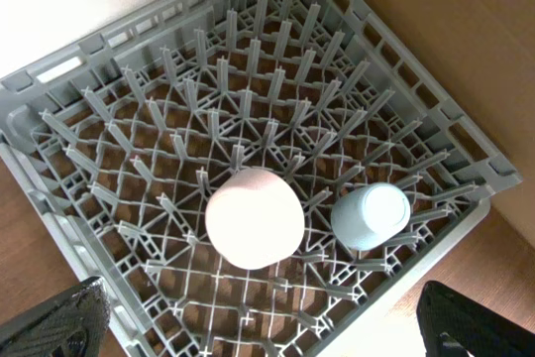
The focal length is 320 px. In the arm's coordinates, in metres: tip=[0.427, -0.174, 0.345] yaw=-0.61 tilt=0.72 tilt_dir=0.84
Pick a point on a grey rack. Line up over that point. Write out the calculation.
Grey rack: pixel (214, 87)
Where the gripper would land: (231, 276)
Offset right in the image: about -0.036 m
Offset up in the image: about 0.276 m
Image right, in the arm's axes = (cos(yaw), sin(yaw)) = (cos(-0.61), sin(-0.61)) = (0.820, -0.573)
Image up, in the arm's axes = (-sin(yaw), cos(yaw)) = (0.573, 0.820)
Move = offset right * image right + offset up * image up = -0.036 * (0.820, -0.573) + 0.276 * (0.573, 0.820) = (0.129, 0.247) m
Goal = tip + move = (0.427, -0.174) + (0.129, 0.247) = (0.556, 0.073) m
Distance to move = sqrt(0.129^2 + 0.247^2) = 0.279 m
Lined up before the move (within 0.02 m)? 0.279 >= 0.02, so no
